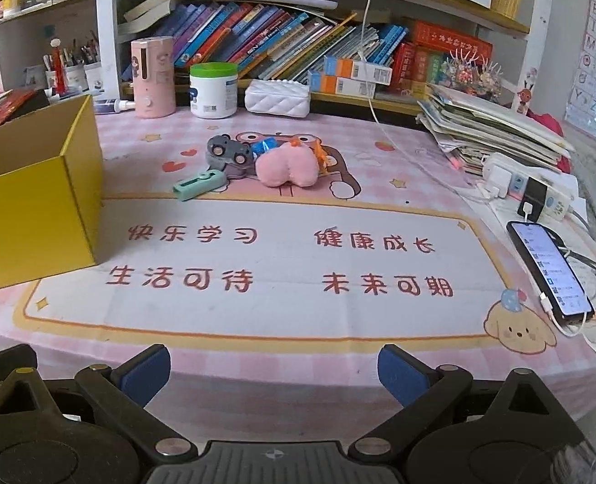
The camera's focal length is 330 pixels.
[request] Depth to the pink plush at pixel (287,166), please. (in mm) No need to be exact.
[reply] Roughly 409 mm.
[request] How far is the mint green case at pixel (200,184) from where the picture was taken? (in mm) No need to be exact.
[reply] Roughly 390 mm.
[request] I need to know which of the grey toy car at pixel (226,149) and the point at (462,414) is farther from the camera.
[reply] The grey toy car at pixel (226,149).
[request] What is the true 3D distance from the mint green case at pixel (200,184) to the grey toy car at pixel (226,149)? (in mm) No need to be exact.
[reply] Roughly 56 mm.
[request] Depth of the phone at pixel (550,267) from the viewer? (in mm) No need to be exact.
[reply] Roughly 338 mm.
